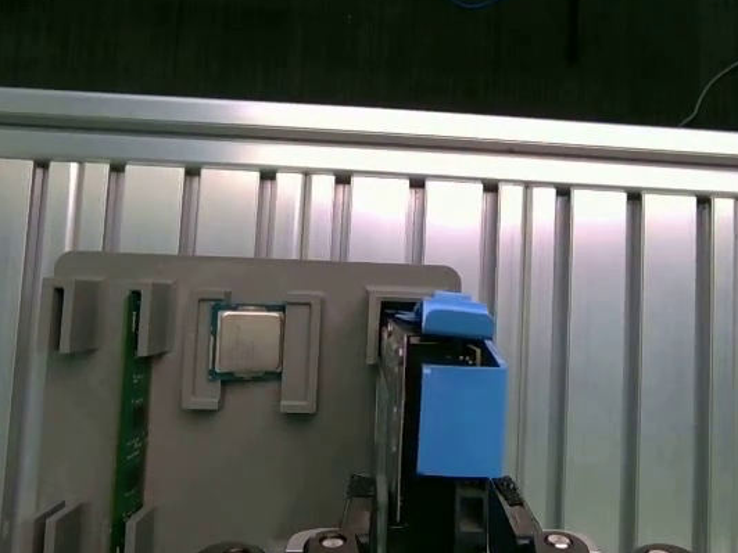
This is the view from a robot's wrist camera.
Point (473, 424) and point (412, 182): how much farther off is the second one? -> 16.3 cm
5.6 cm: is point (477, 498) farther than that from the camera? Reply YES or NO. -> YES
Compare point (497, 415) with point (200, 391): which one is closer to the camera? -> Point (497, 415)
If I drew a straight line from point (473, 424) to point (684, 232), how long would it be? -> 22.5 cm
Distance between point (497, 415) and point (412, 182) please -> 18.2 cm
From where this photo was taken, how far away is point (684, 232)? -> 28.8 cm
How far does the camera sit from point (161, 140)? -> 28.8 cm
